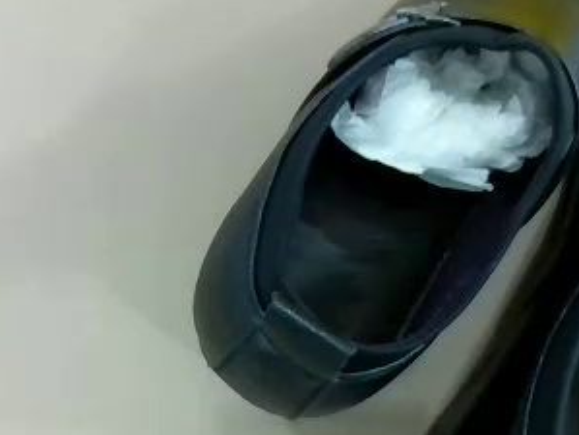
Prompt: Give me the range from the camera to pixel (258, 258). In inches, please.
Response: I'd estimate 7.1 in.

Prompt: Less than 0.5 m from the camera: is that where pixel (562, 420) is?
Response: yes

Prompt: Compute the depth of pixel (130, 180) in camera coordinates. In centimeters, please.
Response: 26.8 cm, roughly.

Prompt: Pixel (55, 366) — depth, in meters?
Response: About 0.247 m from the camera.

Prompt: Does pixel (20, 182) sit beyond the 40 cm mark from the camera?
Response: no

